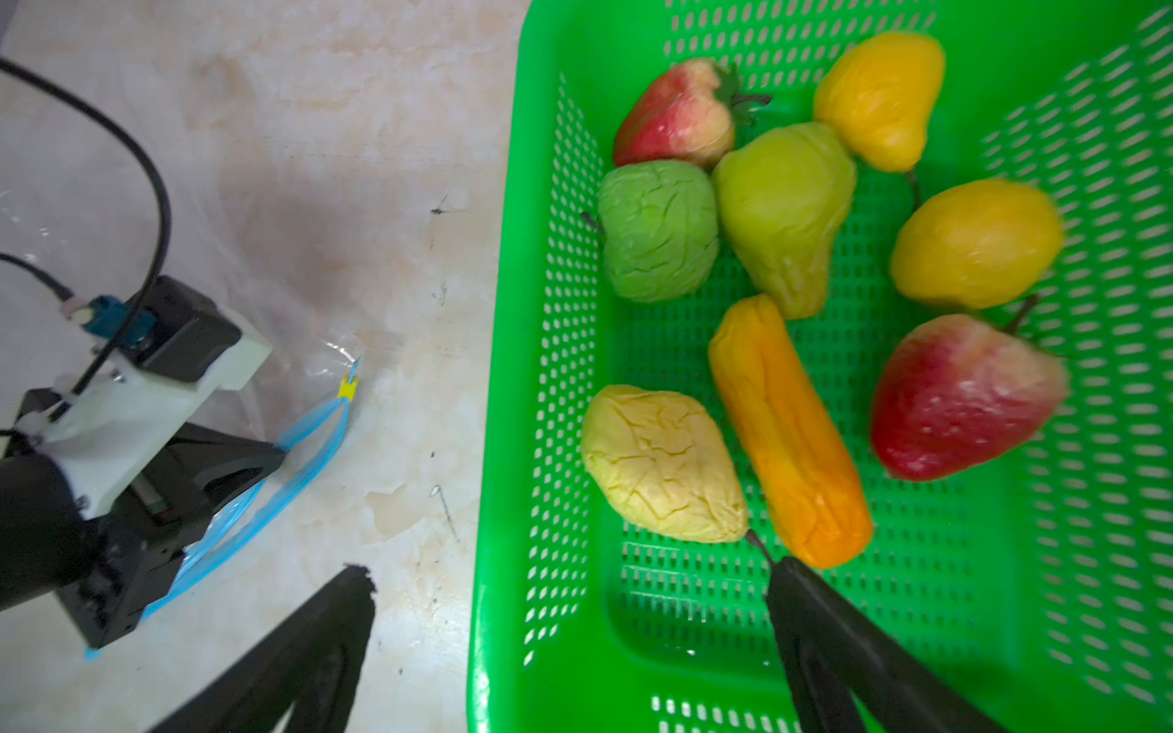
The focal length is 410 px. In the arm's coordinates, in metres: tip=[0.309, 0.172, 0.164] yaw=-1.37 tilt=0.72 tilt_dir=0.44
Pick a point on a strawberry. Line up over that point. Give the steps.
Strawberry: at (964, 393)
Where the gripper would land: (609, 517)
Error right in the image ≈ 0.148 m
Error up in the image ≈ 0.047 m
Image right, in the arm's axes = (cos(yaw), sin(yaw)) = (cos(-1.37), sin(-1.37)) = (0.199, -0.980)
Image up, in the arm's axes = (-sin(yaw), cos(yaw)) = (0.980, 0.199)
Move = error right · image right + error up · image up = 0.148 · (0.199, -0.980) + 0.047 · (0.980, 0.199) = (0.076, -0.136) m
Target = tip + move = (0.309, 0.172) + (0.076, -0.136) = (0.385, 0.036) m
Distance to move = √(0.076² + (-0.136)²) = 0.156 m
Lined up to begin with (within 0.02 m)? 0.156 ≥ 0.02, so no
